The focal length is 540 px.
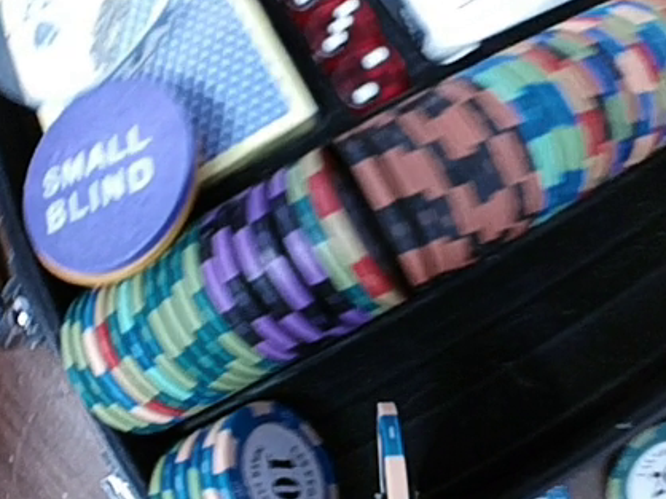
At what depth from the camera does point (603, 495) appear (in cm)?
13.8

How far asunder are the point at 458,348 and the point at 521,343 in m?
0.017

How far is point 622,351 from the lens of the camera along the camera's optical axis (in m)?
0.124

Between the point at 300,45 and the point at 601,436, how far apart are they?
0.120 m

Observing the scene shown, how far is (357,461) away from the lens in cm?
13.8

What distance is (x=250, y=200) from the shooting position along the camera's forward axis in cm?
11.2

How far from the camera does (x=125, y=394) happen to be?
0.360ft

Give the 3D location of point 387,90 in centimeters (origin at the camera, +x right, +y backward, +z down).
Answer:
(1.3, -12.8, -3.9)

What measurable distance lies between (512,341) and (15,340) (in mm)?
141

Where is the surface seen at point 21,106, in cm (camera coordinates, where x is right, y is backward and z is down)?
(-8.7, -13.0, -3.9)

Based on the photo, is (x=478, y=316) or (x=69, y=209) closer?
(x=69, y=209)

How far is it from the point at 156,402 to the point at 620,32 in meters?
0.132

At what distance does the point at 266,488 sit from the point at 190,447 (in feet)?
0.065

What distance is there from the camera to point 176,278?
0.109 meters

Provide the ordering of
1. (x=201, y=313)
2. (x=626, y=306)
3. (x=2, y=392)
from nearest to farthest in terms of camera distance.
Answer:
(x=201, y=313) → (x=626, y=306) → (x=2, y=392)

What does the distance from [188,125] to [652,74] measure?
0.335ft

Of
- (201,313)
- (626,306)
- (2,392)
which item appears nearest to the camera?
(201,313)

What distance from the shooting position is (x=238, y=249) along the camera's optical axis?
0.353 ft

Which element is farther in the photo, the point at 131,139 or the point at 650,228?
the point at 650,228

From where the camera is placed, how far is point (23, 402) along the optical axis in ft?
0.516

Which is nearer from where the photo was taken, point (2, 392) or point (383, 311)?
point (383, 311)

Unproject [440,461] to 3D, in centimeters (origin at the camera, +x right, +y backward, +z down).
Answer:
(2.6, -12.7, 5.3)

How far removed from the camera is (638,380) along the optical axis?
0.115 m
